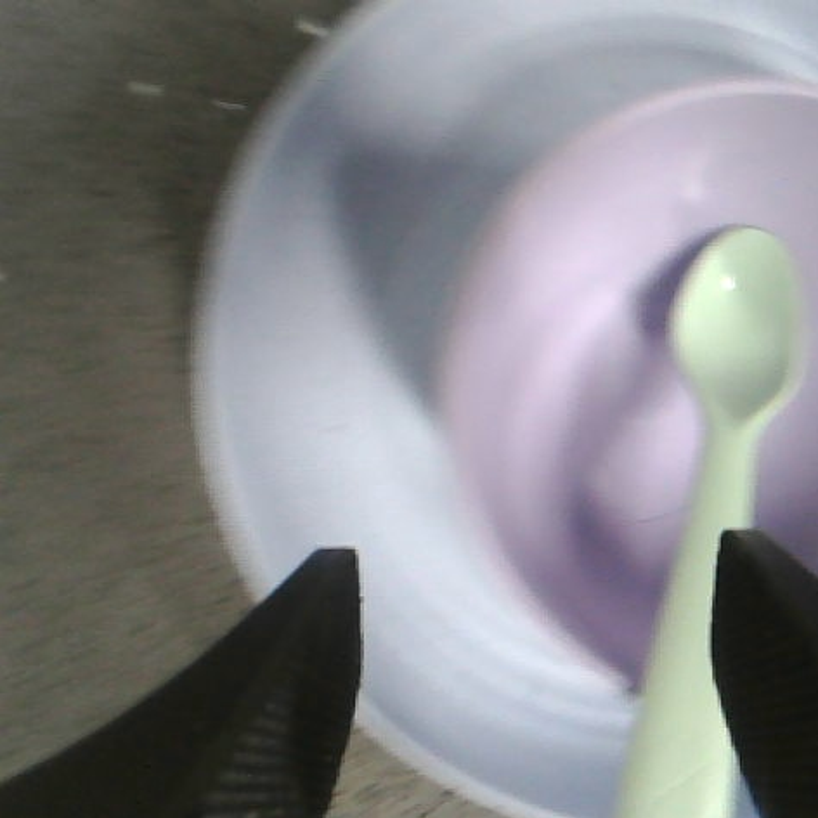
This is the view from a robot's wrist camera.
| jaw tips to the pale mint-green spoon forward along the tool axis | 10cm. |
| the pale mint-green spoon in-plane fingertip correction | Right 5cm and up 1cm. |
